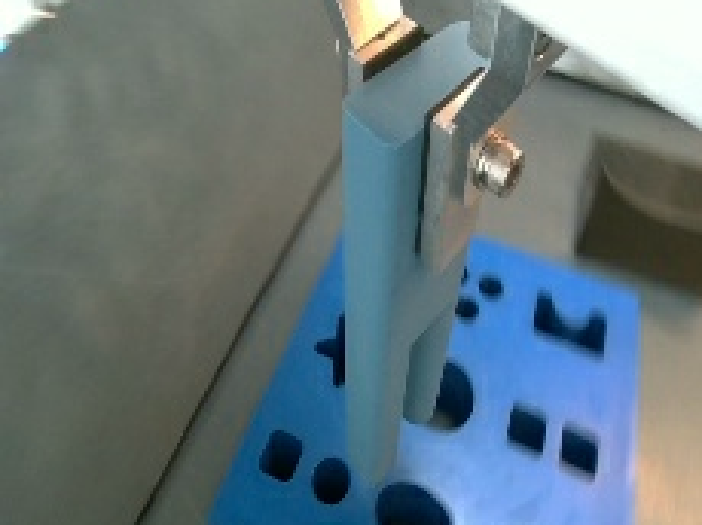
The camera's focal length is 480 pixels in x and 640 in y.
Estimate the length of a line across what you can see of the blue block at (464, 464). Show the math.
Real size ≈ 24.2 cm
Opposite edges: (237, 459), (634, 468)
Size in the image = √((634 - 237)² + (468 - 459)²) = 397 px
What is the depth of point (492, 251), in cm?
37.9
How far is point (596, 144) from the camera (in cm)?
48.5
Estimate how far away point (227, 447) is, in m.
0.35
